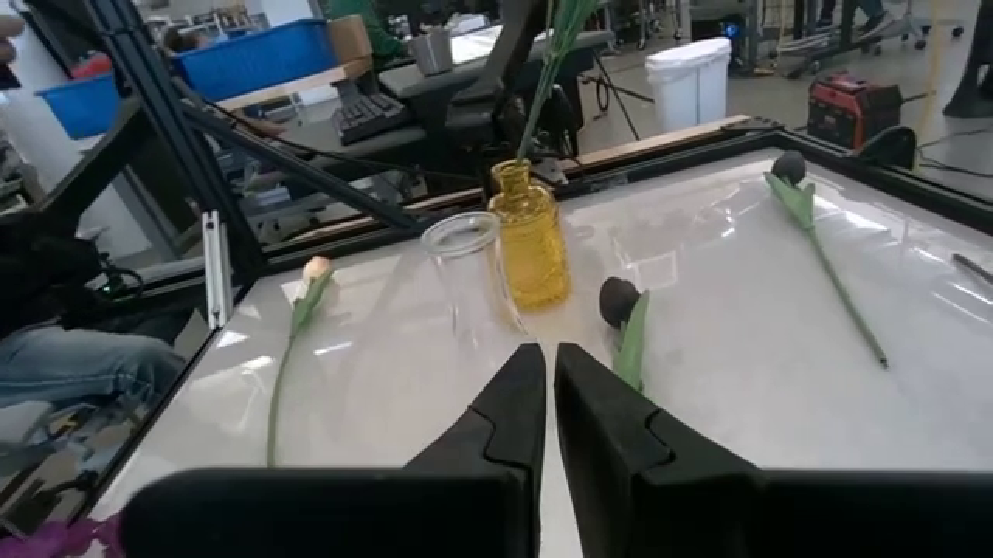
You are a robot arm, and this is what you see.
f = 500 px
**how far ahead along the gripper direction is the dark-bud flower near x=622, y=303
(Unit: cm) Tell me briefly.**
Roughly 26.3cm.

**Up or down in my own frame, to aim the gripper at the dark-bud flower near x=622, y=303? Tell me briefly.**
Move down.

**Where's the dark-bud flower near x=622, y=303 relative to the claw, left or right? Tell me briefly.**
Right, as far as I can tell.

